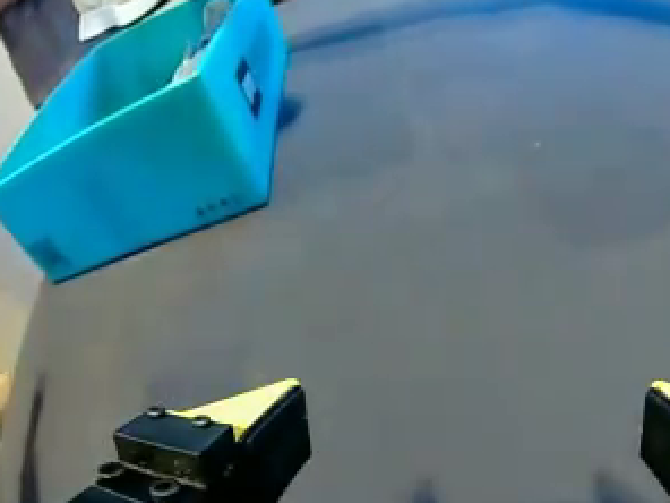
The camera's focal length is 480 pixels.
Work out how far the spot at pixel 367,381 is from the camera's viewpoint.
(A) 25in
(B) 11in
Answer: (B) 11in
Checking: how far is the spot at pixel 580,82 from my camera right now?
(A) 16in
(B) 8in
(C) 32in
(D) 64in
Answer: (A) 16in
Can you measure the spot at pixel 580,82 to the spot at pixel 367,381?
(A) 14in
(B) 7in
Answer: (A) 14in
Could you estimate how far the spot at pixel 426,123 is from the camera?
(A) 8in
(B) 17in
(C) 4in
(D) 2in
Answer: (B) 17in
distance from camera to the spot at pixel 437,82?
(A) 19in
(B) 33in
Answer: (A) 19in
